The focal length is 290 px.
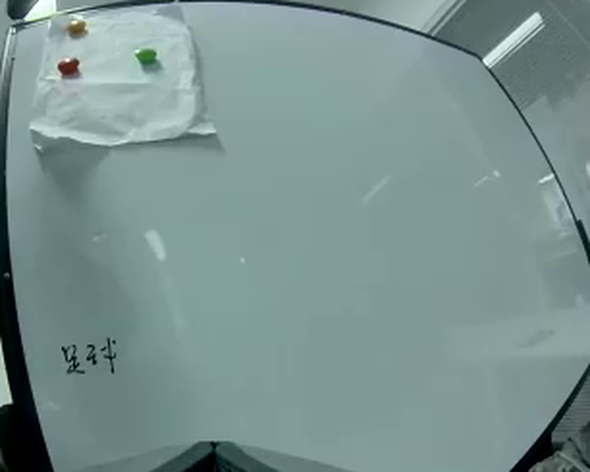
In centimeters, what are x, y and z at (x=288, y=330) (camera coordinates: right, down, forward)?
(-0.4, 8.7, 26.5)

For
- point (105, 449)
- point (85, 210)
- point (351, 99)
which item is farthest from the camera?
point (351, 99)

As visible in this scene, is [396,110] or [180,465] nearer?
[180,465]

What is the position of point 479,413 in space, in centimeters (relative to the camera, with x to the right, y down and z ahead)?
(26.3, 21.8, 33.4)

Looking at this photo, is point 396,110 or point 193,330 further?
point 396,110

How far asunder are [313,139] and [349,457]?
1.194 ft

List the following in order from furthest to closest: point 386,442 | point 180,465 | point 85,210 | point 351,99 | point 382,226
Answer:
point 351,99 → point 382,226 → point 386,442 → point 85,210 → point 180,465

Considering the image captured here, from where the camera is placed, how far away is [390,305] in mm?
328

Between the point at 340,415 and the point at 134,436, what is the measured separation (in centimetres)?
19.4

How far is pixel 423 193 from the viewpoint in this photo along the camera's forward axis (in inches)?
17.00

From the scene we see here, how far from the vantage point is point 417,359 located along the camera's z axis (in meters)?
0.32

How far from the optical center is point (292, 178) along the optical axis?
34.1 cm

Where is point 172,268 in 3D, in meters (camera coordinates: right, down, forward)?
(-0.108, 0.027, 0.244)

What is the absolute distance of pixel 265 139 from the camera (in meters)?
0.35

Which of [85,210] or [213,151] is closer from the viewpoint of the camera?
[85,210]

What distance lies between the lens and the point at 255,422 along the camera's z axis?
0.22 metres

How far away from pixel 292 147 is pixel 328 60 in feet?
0.76

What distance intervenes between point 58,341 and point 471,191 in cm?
61.1

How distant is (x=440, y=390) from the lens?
31.7 cm

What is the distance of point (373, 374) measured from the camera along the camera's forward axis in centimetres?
28.5

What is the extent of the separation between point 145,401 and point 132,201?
188 mm

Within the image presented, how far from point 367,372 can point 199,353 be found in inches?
6.84

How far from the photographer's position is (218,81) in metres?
0.37
